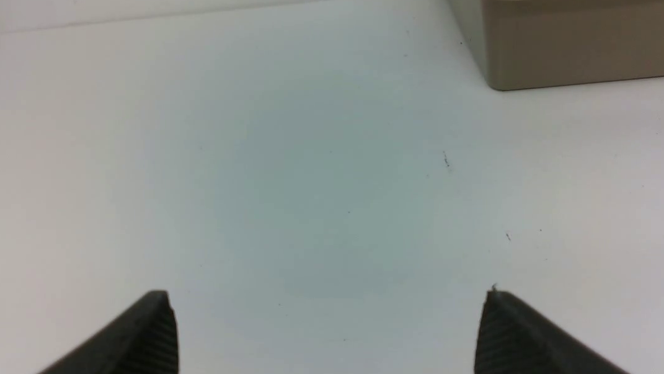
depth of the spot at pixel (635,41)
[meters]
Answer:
around 0.377 meters
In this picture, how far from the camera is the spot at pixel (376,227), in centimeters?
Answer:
around 32.5 centimeters
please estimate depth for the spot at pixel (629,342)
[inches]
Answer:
around 10.3 inches
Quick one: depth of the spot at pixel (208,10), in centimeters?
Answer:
around 55.8 centimeters
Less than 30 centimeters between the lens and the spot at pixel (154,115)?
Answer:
no
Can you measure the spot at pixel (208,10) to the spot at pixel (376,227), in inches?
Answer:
around 13.4 inches
